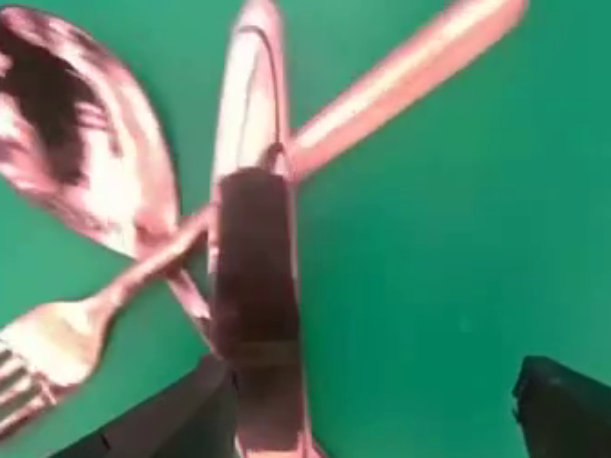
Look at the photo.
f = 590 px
> Tell me whether the spoon near (64, 126) is left or right of the end effector.
(A) right (B) left
(B)
> Tell me whether the knife near (263, 281) is left or right of the end effector.
(A) right (B) left
(B)
> Tell me whether the fork near (17, 364) is left or right of the end effector.
(A) right (B) left
(B)
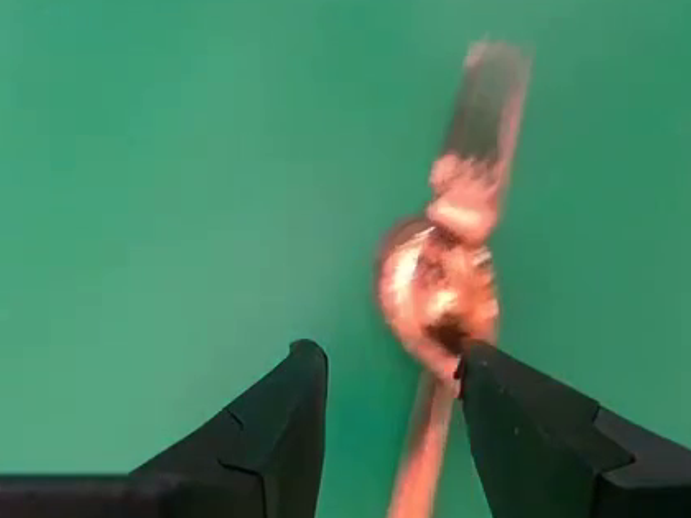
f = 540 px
> Tell me whether the spoon near (438, 290) is left or right of the end effector.
(A) right (B) left
(A)
